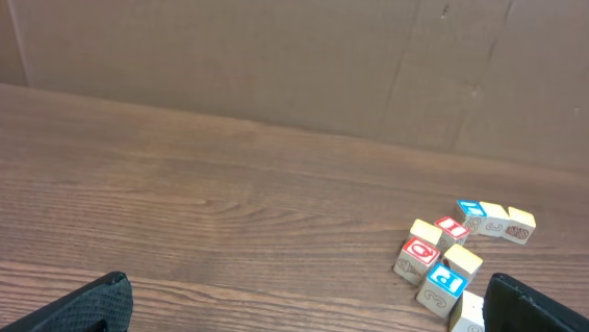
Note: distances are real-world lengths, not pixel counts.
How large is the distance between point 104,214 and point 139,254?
0.07 meters

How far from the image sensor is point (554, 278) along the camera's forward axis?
36.3 centimetres

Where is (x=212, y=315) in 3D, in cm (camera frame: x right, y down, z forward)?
(-6.5, 12.0, 26.9)

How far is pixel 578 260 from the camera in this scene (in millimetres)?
398

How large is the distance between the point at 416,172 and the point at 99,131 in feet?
1.62

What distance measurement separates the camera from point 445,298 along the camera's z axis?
293mm

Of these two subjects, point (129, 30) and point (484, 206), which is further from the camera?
point (129, 30)

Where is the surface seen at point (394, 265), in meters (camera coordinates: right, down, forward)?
(0.103, 0.102, 0.340)

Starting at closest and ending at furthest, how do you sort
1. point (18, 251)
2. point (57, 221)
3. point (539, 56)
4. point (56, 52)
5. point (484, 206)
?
point (18, 251) < point (57, 221) < point (484, 206) < point (539, 56) < point (56, 52)

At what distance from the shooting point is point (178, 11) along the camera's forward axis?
1.796 ft

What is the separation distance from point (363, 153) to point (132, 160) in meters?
0.36

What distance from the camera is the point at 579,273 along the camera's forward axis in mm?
377

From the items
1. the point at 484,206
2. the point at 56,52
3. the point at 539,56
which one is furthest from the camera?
the point at 56,52

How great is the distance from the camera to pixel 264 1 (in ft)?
1.75

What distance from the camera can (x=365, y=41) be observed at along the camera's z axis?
55.3cm

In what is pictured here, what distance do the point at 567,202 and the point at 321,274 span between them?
46.3cm

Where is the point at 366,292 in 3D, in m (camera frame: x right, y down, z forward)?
(0.068, 0.119, 0.312)

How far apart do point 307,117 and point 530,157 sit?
0.45 meters

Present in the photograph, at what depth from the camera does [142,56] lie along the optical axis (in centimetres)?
58.6

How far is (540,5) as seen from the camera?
0.52 m

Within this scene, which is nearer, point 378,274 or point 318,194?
point 378,274

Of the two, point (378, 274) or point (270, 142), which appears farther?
point (270, 142)

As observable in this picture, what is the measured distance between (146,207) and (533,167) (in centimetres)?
67.3
